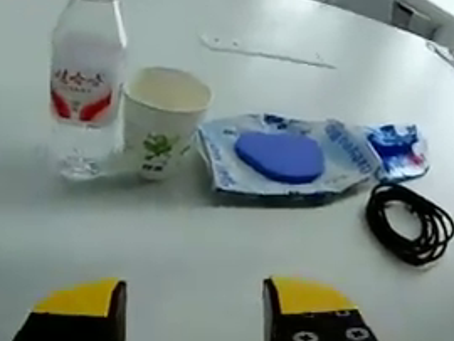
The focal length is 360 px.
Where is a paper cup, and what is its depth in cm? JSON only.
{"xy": [163, 145], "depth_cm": 27.8}
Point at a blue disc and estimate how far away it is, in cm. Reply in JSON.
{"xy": [288, 158], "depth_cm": 36.2}
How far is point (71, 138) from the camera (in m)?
0.254
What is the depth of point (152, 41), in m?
0.545
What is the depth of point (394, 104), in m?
0.606
